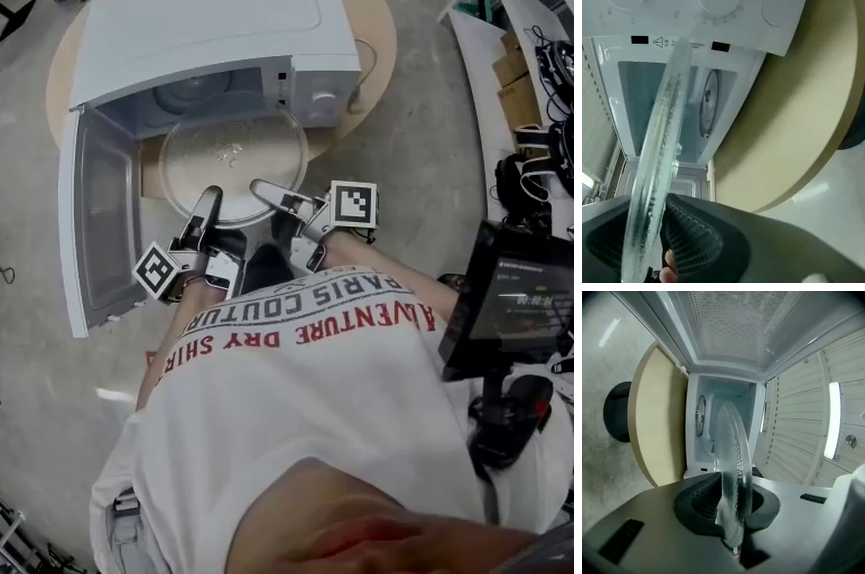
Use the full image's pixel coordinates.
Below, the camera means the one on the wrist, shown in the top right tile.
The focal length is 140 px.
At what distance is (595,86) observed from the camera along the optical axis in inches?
103.99

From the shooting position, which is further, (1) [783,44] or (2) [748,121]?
(2) [748,121]

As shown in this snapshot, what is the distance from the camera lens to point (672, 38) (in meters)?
0.14

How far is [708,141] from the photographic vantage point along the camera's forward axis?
36.6cm

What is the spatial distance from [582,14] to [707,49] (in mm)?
160

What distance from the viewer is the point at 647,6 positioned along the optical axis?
92 mm

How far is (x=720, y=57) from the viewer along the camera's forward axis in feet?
0.61

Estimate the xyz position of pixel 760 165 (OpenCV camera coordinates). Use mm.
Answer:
(62, 39, 252)

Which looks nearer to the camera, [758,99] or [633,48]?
[633,48]

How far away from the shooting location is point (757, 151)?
264 mm

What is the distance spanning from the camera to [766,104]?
0.793 ft

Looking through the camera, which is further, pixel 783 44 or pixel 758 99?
pixel 758 99

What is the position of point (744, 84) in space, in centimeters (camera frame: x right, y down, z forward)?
(3.9, -9.2, 23.7)

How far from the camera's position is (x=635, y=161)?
0.38m

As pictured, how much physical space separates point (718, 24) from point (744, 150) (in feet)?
0.74

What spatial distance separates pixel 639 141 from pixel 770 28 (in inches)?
15.89

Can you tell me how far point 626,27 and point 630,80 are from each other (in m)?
0.14
